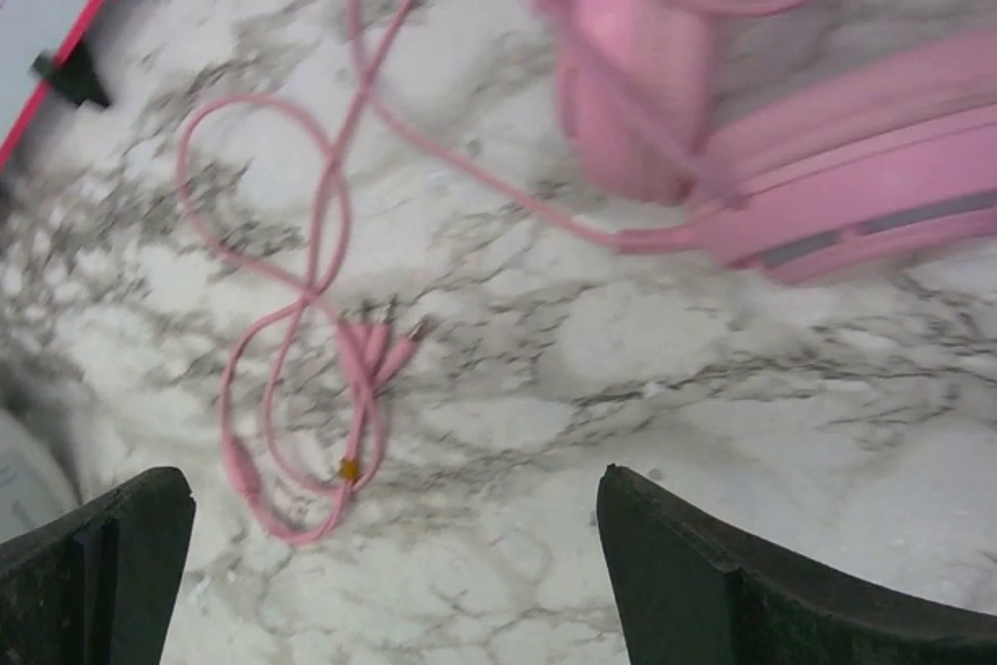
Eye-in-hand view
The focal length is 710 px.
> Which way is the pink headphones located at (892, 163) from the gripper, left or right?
right
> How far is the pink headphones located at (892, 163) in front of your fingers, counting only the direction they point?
Looks like 2.7 inches.
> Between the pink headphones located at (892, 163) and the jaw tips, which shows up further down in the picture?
The jaw tips are further down in the picture.
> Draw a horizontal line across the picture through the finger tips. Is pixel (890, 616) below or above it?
Pixel (890, 616) appears below the finger tips in the picture.
